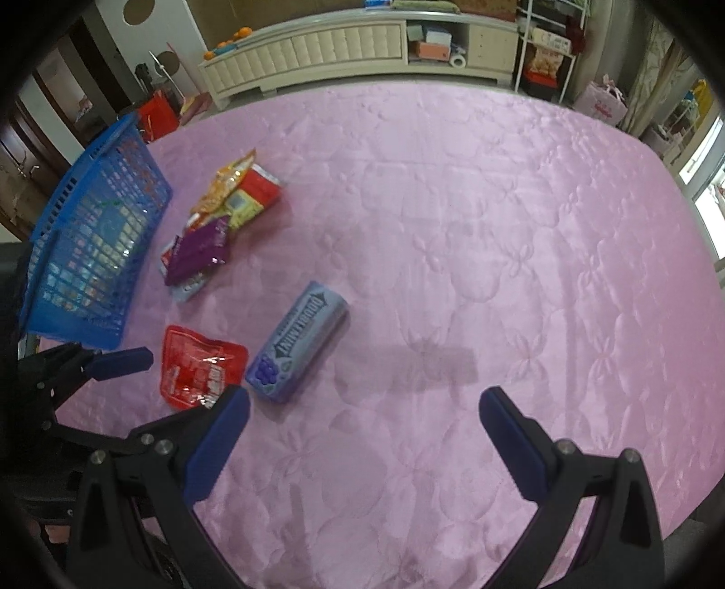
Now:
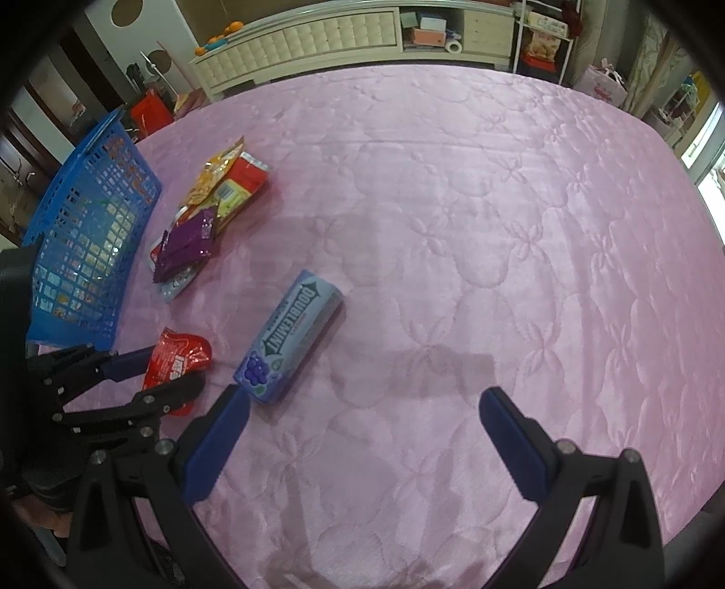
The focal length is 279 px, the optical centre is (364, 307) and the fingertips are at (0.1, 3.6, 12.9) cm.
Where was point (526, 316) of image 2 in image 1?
[515, 328]
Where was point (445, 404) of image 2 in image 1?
[439, 406]
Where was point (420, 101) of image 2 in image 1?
[424, 122]
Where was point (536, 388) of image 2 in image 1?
[522, 393]
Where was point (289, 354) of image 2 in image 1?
[298, 357]
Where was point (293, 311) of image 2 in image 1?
[303, 317]
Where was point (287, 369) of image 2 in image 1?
[295, 370]
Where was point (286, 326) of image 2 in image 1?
[295, 332]
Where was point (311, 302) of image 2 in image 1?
[319, 310]
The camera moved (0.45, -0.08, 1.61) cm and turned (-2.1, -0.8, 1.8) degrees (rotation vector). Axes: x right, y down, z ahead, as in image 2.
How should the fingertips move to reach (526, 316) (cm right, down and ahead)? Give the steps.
Match in image 1: (515, 328)
Lens distortion: too large to triangulate
Depth: about 14.3 cm
Right of the camera: about 9.5 cm
Down from the camera: about 0.6 cm
Offset = (right, down, depth) - fingertips = (9.5, 0.6, 14.3) - (0.1, 3.6, 12.9) = (9.4, -3.0, 1.4) cm
Is that point where the fingertips would close? no
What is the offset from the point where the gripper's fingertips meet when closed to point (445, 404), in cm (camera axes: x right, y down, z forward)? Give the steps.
Match in image 1: (439, 406)
Lens distortion: small
Without the rotation = (439, 406) rotated by (2.1, 0.8, -1.8) degrees = (445, 393)
Shift in y = 393 - 404 = -11 px
Pixels from centre = 393 - 307 = 86 px
Depth = (focal length * move down - pixels from centre * move ahead) / shift = (279 * (-0.08) - 86 * 1.61) / (-11) = (-22.32 - 138.46) / (-11) = -160.78 / (-11) = 14.6 cm
Right of the camera: about 4.5 cm
Down from the camera: about 5.5 cm
Offset = (right, down, depth) - fingertips = (4.5, 5.5, 14.6) - (0.1, 3.6, 12.9) = (4.4, 1.9, 1.7) cm
Is that point where the fingertips would close? no
